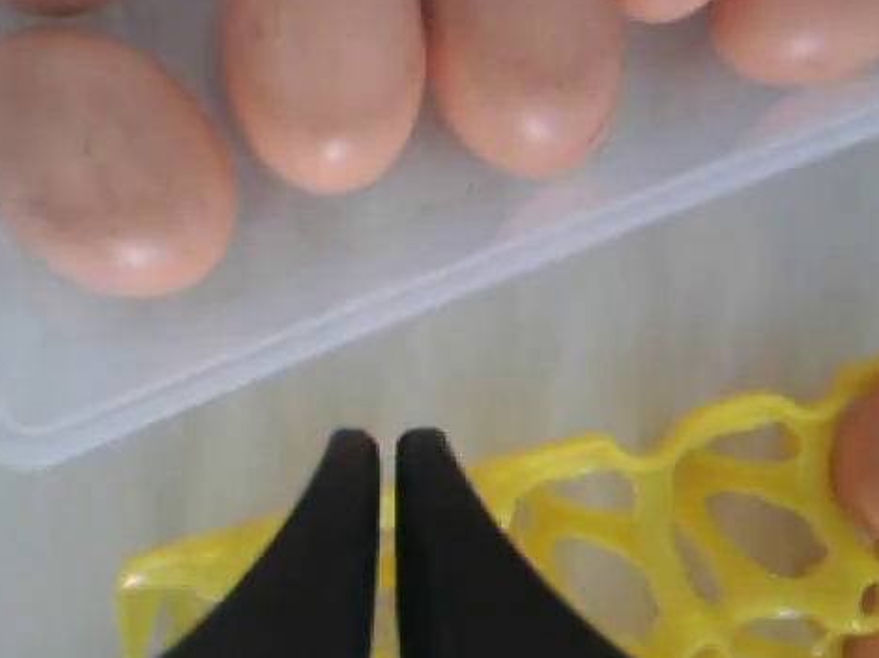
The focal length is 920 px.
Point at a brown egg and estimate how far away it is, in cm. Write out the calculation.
Pixel: (96, 157)
Opposite edges: (20, 236), (174, 82)
Apparent size = √((174 − 20)² + (236 − 82)²) = 218 px
Actual size ≈ 4.1 cm
Distance from the camera = focal length × actual size / apparent size = 920 × 4.1 / 218 = 17.3 cm
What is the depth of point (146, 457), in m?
0.216
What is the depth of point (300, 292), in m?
0.222
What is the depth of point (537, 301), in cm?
24.1
